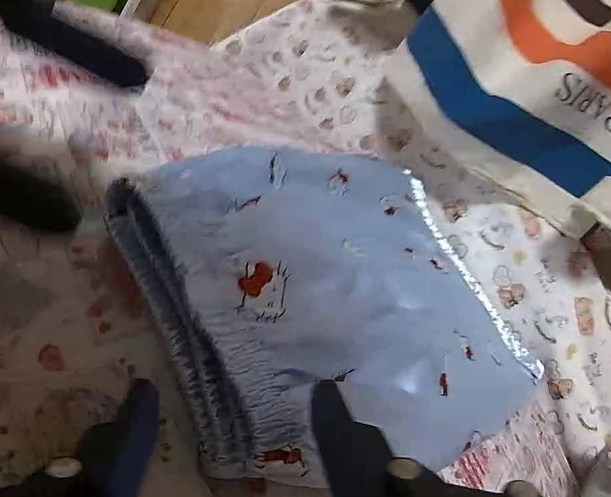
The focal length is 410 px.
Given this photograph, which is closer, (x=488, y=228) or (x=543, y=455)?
(x=543, y=455)

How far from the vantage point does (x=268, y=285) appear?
0.156 meters

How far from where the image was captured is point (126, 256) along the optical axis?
0.155 m

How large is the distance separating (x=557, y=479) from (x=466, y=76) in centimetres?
44.6

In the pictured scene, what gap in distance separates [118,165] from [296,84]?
0.535 metres

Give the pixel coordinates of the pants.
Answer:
(334, 267)

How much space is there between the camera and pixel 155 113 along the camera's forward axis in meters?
0.265

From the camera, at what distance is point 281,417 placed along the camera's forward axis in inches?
4.84

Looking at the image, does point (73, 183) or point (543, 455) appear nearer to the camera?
point (73, 183)

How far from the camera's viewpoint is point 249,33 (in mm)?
665

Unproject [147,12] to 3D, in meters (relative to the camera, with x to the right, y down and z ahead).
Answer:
(-0.501, -0.829, 1.174)

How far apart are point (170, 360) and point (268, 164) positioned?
150mm

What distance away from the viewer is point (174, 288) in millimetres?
141

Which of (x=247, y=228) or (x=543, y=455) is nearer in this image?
(x=247, y=228)

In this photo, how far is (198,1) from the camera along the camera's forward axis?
44.24 inches

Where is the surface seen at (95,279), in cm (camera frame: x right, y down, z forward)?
(-8.4, 1.2, 15.0)

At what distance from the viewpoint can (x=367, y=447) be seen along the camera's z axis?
86 millimetres

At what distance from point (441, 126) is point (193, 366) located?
0.404m
